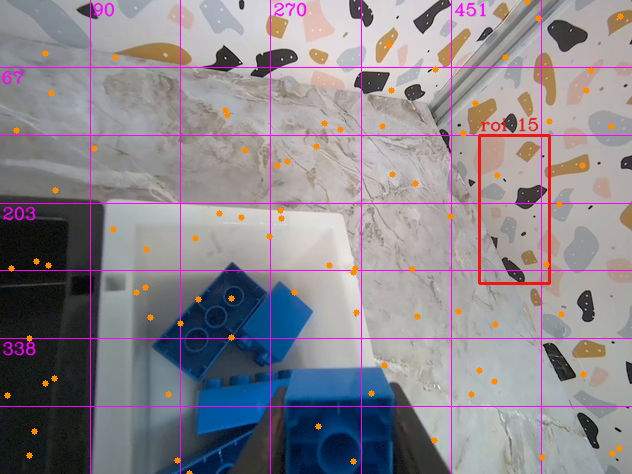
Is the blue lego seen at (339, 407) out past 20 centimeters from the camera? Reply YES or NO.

NO

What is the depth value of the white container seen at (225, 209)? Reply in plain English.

Somewhere near 14.2 centimeters.

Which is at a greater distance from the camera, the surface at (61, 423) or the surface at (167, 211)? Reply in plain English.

The farther one is the surface at (167, 211).

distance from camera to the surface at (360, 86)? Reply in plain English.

Looks like 39.4 centimeters.

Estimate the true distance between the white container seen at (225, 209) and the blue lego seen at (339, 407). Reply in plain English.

That's roughly 10.4 centimeters.

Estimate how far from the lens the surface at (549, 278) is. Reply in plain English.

Its depth is about 39.1 centimeters.

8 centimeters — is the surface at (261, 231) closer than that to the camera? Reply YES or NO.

NO

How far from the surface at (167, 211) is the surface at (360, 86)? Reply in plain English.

About 35.2 centimeters.

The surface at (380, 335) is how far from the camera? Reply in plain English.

The camera is 24.3 centimeters from the surface at (380, 335).

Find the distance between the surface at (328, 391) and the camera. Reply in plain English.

Approximately 7.7 centimeters.

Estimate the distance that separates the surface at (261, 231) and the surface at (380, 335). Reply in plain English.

Just about 15.4 centimeters.

